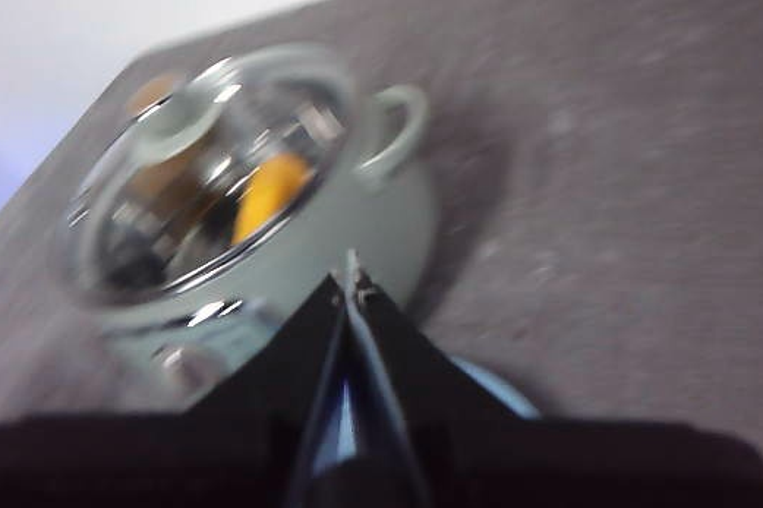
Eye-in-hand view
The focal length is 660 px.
Measured at the fingertips, my distance to the steamer at pixel (352, 236) is 25cm.
